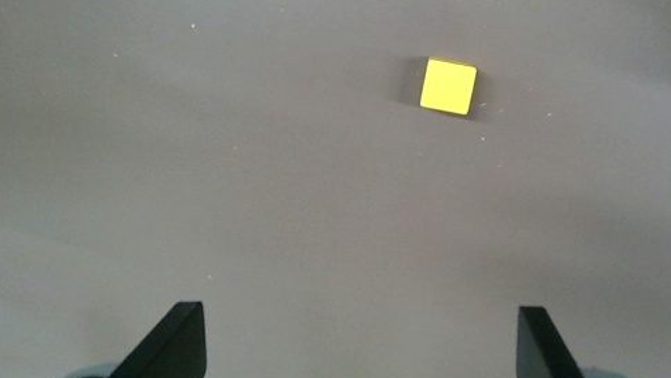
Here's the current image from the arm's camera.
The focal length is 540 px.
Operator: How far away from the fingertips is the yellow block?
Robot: About 42.1 centimeters
